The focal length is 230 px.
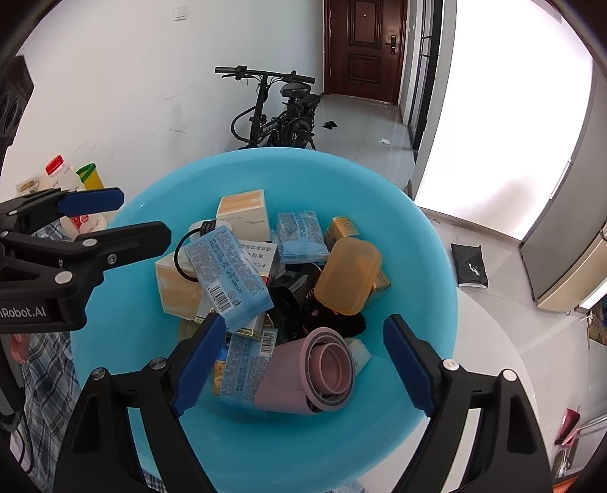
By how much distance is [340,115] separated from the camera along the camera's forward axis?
255.1 centimetres

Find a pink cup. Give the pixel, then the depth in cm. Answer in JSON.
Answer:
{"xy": [315, 369], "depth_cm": 12.9}

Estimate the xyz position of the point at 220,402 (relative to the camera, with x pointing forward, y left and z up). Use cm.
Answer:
(17.0, 7.4, -13.5)

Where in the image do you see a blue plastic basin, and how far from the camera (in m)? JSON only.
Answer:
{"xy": [129, 341], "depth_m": 0.158}

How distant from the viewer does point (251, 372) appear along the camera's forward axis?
0.559 ft

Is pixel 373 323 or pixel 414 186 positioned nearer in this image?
pixel 373 323

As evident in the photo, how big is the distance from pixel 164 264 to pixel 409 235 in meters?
0.218

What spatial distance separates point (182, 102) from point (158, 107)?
6.57 inches

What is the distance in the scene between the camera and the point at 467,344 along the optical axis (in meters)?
0.212

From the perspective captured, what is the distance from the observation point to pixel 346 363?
145 mm

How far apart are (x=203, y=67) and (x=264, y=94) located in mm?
442

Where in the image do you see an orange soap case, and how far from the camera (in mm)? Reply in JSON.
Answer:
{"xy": [349, 277], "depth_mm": 176}

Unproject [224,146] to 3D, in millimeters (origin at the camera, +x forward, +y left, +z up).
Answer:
(1378, 518, 711)

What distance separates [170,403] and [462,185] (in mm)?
1532

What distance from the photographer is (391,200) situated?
18.7 cm

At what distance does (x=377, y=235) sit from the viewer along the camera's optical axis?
201 millimetres

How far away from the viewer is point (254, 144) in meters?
1.125

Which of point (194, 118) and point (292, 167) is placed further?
point (194, 118)

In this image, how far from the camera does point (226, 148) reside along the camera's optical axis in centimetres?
140.2

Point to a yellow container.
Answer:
(91,176)
